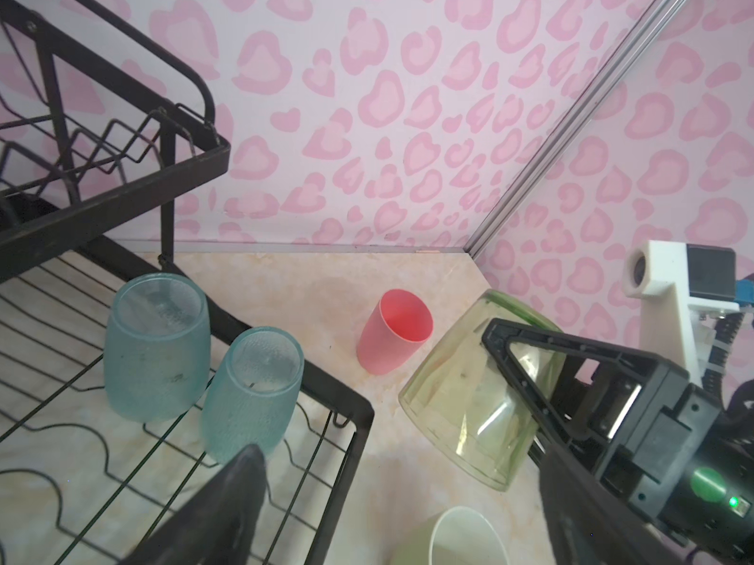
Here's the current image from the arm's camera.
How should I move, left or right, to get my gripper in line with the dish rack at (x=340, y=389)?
left

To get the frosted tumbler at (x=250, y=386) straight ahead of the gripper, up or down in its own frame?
down

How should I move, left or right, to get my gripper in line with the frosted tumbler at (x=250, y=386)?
left

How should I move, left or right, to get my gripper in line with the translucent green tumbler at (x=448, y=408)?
right

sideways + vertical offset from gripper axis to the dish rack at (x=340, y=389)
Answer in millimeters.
left by 60 millimeters / down by 169 millimeters

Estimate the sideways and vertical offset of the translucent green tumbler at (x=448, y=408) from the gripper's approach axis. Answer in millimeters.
right by 30 millimeters / down by 55 millimeters

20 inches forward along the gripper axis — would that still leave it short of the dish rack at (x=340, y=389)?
no

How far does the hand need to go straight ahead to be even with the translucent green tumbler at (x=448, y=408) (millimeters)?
71 millimeters

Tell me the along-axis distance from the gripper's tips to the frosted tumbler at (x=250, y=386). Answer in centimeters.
11.7 centimeters

